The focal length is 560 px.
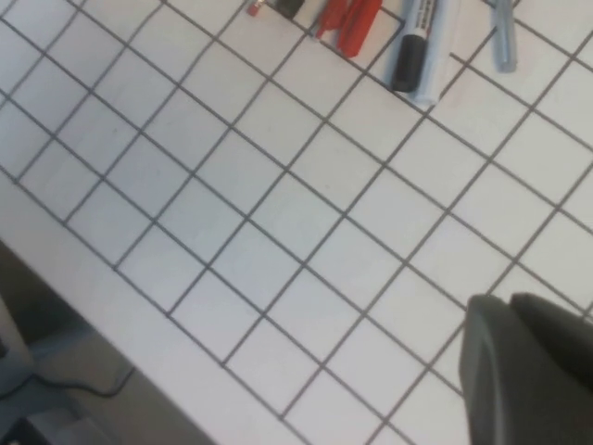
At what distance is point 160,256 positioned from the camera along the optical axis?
0.365m

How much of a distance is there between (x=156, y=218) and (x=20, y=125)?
0.399 ft

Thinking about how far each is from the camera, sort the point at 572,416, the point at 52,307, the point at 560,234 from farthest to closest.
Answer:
the point at 52,307
the point at 560,234
the point at 572,416

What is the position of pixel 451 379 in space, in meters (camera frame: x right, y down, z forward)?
(0.095, 0.088, 0.328)

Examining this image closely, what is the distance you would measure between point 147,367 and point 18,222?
135mm

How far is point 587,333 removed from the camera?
9.4cm

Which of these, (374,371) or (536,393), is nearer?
(536,393)

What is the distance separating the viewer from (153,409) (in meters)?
0.370

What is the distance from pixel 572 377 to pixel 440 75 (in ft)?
0.961

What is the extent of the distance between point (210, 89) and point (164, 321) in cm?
15.6

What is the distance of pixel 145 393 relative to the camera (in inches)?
14.72

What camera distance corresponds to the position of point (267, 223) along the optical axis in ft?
1.171

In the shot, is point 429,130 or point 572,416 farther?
point 429,130

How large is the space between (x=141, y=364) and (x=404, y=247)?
181 millimetres

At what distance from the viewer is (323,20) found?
14.21 inches

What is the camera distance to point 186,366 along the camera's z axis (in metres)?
0.353

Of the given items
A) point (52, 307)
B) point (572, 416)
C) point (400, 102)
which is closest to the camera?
point (572, 416)

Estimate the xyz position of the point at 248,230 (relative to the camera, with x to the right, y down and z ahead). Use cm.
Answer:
(-2.6, 0.1, 35.8)

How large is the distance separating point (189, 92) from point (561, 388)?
1.109ft

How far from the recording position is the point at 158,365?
1.167ft

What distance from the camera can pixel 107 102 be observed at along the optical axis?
386 millimetres

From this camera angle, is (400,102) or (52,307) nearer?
(400,102)

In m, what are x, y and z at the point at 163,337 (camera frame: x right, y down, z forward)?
(-0.080, 0.070, 0.358)
